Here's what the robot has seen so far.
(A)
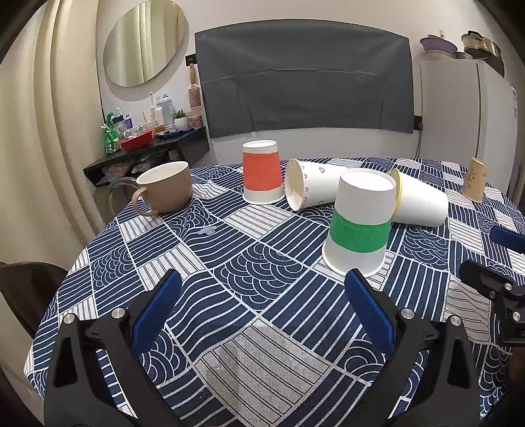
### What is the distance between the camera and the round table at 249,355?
about 126 mm

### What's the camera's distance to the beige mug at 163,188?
about 289 mm

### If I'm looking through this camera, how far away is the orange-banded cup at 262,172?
about 300 mm

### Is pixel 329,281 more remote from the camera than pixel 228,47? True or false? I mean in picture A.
false

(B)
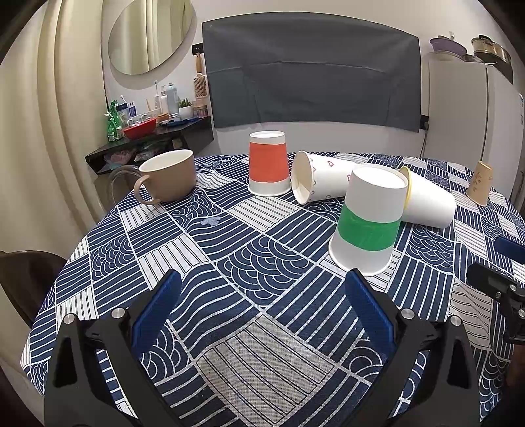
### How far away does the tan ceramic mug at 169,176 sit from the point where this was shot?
about 283 mm

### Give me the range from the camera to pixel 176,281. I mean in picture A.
about 102 mm

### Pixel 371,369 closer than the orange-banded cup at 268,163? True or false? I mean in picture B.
true

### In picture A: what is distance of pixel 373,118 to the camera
about 863 mm

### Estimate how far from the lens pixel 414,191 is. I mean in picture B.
about 191 mm

